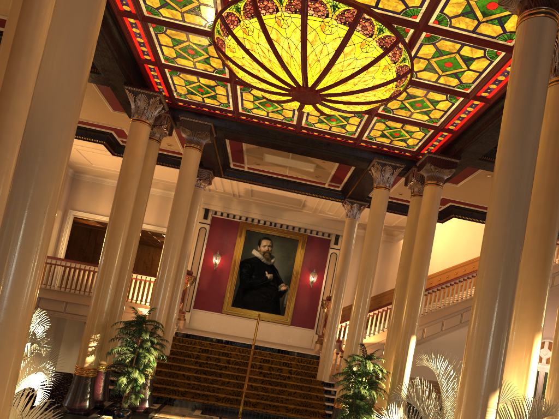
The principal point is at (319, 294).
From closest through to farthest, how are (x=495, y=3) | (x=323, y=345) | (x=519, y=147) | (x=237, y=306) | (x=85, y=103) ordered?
(x=519, y=147)
(x=495, y=3)
(x=85, y=103)
(x=323, y=345)
(x=237, y=306)

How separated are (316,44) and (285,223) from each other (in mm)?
11370

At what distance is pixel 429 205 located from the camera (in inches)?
357

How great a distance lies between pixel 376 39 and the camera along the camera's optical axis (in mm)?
6032

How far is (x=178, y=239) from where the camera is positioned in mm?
9302

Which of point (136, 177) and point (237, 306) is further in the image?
point (237, 306)

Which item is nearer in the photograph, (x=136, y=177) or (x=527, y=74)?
(x=527, y=74)

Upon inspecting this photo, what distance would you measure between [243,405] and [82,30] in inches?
331

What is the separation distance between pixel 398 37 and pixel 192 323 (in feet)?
42.8

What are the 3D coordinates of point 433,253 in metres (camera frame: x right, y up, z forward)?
(4.56, 1.59, 18.62)

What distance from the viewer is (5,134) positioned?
14.6 feet

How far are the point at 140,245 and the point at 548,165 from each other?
20470mm

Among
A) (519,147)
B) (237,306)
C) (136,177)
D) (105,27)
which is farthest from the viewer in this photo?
(237,306)

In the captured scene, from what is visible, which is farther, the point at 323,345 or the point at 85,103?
the point at 323,345

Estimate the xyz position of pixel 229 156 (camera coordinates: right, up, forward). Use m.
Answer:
(-2.26, 3.49, 12.01)

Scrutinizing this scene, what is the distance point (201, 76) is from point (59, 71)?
15.7 ft

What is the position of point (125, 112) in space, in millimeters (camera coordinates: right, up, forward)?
(-4269, 3990, 10436)

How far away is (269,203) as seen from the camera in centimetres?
1660

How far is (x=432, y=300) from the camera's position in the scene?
47.7 ft

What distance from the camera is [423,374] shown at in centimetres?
1443

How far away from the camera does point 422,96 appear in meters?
7.60

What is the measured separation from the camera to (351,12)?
18.8ft

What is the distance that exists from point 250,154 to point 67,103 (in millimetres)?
8134
